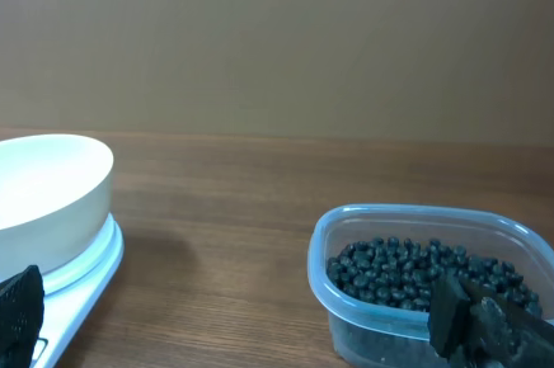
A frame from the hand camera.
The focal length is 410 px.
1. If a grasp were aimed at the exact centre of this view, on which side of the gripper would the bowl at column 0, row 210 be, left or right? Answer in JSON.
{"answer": "left"}
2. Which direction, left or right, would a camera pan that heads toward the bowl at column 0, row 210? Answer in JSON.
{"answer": "left"}
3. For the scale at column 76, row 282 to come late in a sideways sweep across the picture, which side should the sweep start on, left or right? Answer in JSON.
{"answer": "right"}
